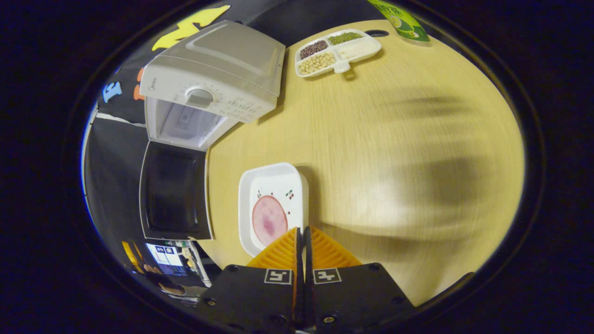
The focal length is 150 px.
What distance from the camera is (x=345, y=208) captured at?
0.488 feet

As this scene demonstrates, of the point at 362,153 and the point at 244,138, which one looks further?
the point at 244,138

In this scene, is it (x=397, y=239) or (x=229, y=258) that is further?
(x=229, y=258)

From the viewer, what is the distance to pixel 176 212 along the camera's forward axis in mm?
338

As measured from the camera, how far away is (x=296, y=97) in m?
0.222

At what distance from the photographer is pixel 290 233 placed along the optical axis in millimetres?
128

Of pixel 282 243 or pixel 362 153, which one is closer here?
pixel 282 243

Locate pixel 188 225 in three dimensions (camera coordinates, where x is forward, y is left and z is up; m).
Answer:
(0.349, 0.355, -0.207)

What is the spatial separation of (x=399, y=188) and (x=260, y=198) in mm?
188

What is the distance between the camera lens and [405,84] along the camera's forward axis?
4.50 inches

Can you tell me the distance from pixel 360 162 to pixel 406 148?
0.176 feet

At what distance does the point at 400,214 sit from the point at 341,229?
0.221 feet

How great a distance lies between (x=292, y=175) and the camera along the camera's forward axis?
18.3 cm

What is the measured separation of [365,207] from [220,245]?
455 mm

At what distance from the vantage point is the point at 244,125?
1.047ft

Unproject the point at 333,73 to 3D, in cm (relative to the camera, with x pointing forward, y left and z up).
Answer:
(18.2, -5.6, 17.1)

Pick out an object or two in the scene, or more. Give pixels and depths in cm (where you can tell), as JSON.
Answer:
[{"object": "green bottle", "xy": [398, 21]}, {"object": "door", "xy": [174, 192], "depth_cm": 36.6}, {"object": "microwave", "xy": [218, 79], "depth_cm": 13.9}, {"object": "white square plate", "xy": [260, 183], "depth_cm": 22.5}]

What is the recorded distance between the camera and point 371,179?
13.6 cm
